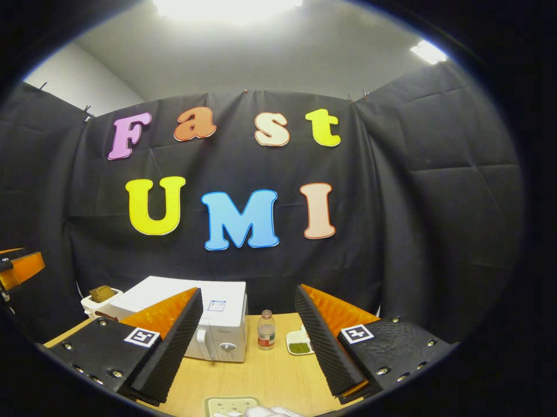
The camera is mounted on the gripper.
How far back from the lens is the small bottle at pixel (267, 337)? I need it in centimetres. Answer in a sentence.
The small bottle at pixel (267, 337) lies at roughly 45 cm from the camera.
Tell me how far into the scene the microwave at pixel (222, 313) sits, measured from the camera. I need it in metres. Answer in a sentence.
The microwave at pixel (222, 313) is at a depth of 0.40 m.
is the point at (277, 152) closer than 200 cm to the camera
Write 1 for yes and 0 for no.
1
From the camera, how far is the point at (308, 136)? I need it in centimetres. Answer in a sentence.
Looking through the camera, the point at (308, 136) is about 93 cm away.
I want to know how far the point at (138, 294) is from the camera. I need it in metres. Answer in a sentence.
In camera coordinates, the point at (138, 294) has a depth of 0.41 m.
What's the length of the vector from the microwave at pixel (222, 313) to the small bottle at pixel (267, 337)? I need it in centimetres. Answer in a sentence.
The microwave at pixel (222, 313) and the small bottle at pixel (267, 337) are 19 cm apart.
